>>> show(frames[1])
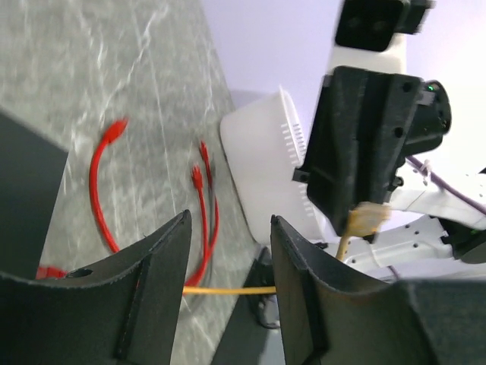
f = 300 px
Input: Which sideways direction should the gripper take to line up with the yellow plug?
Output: Right.
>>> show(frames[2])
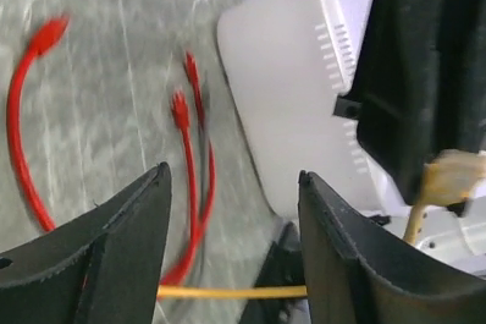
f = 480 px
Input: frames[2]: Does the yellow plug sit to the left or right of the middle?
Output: Right.
